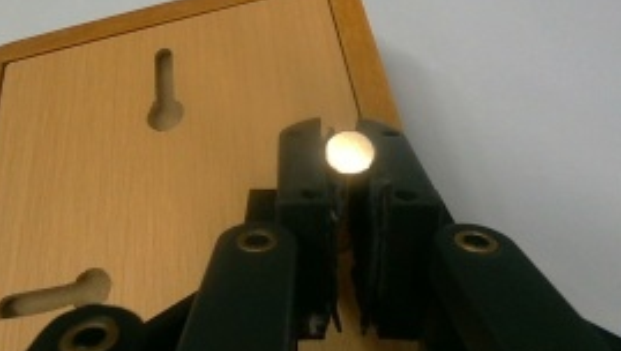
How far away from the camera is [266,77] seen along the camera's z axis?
0.410 ft

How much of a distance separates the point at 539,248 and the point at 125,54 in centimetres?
13.0

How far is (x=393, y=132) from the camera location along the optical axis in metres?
0.10

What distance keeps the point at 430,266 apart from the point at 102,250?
6.3cm

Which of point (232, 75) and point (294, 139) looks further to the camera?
point (232, 75)

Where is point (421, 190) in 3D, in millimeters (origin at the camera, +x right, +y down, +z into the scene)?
(17, 2, 80)

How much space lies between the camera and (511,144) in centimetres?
16.3

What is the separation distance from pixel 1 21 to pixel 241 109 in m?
0.16

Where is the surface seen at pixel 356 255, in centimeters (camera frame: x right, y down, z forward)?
(0.8, 1.4, 8.9)

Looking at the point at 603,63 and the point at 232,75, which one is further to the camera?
the point at 603,63

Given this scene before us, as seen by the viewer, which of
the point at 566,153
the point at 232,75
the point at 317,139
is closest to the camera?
the point at 317,139

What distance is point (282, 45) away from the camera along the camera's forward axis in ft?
0.43

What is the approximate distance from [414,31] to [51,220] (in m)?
0.14

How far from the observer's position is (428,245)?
0.08 metres

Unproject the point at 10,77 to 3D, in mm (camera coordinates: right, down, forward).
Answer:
(-89, -29, 142)

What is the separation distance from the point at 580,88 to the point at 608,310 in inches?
2.93

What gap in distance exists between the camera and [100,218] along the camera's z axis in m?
0.10

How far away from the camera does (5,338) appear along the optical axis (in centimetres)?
9.2

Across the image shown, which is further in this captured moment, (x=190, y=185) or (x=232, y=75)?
(x=232, y=75)

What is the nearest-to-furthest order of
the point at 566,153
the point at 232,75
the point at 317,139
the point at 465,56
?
the point at 317,139, the point at 232,75, the point at 566,153, the point at 465,56

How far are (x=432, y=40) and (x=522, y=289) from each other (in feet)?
0.46

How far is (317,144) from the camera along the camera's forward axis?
94 millimetres

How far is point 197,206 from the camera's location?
103mm
